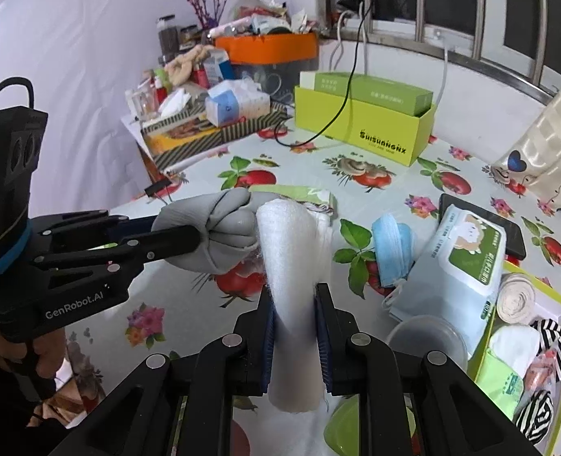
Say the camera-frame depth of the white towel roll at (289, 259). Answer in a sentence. I'd estimate 10.6cm.
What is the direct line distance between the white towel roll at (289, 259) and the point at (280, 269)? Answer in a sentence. It comes to 0.6cm.
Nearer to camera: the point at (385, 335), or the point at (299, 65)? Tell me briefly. Should be the point at (385, 335).
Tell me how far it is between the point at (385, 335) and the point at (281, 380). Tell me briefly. Around 15.0cm.
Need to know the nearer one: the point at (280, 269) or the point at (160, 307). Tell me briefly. Closer: the point at (280, 269)
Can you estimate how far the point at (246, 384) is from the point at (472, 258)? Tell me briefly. Roughly 21.9cm.
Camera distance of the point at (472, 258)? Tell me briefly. 17.9cm, roughly.
